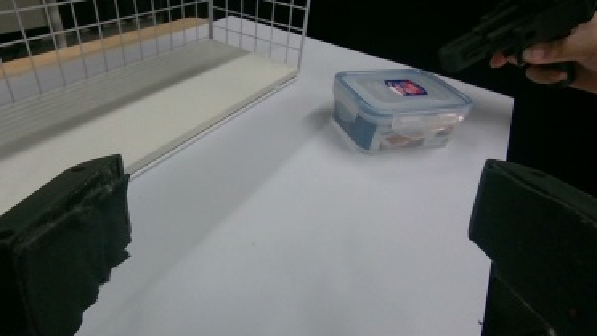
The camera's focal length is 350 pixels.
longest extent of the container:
13.1 cm
